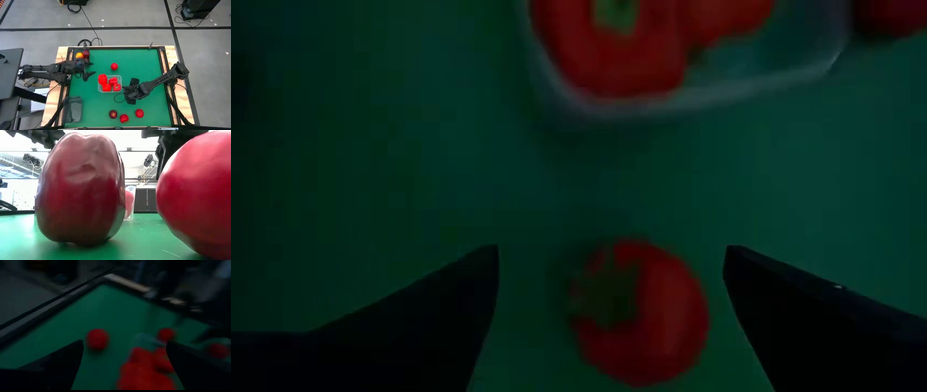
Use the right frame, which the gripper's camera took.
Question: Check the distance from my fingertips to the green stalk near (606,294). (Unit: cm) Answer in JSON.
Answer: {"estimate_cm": 5.3}

